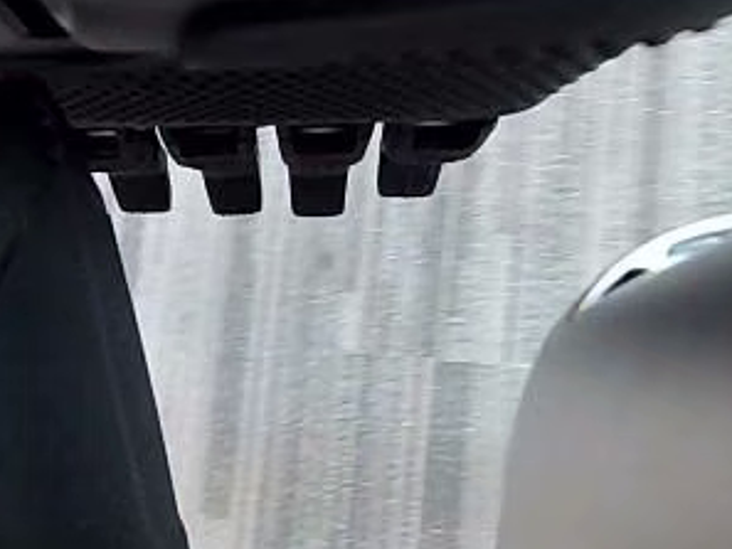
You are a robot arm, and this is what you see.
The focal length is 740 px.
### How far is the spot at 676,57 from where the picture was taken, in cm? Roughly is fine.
About 58 centimeters from the camera.

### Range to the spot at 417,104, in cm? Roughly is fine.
It's 6 centimeters away.

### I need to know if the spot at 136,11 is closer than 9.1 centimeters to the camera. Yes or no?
yes

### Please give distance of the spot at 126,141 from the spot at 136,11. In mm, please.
The distance is about 29 millimeters.

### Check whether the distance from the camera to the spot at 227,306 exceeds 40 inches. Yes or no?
no

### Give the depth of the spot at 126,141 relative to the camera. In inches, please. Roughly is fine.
3 inches or so.

